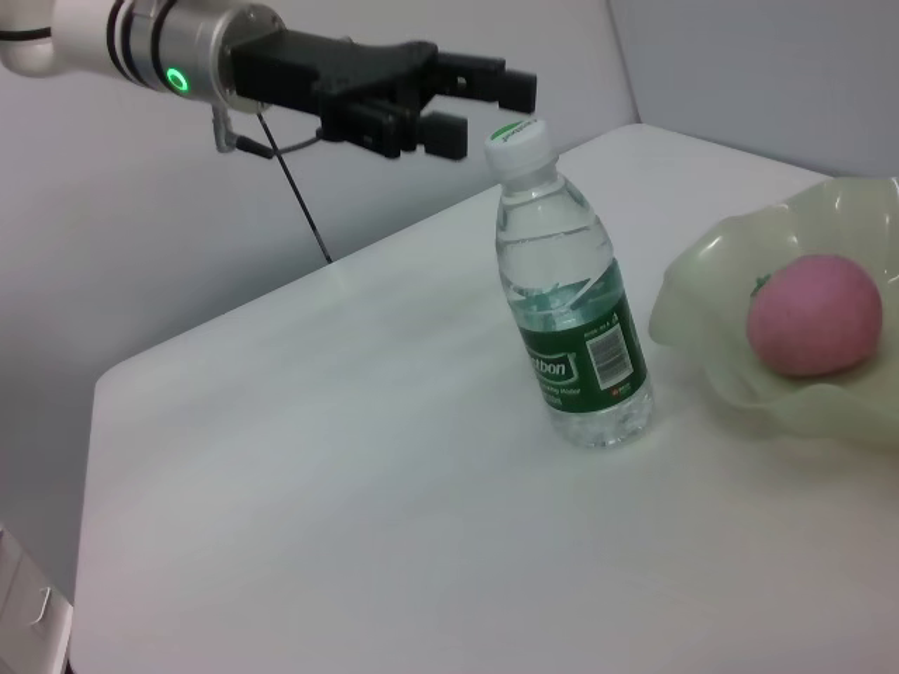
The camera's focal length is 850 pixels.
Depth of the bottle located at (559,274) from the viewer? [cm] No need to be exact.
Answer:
41 centimetres or so.
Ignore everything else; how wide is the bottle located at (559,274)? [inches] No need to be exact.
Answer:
Around 2 inches across.
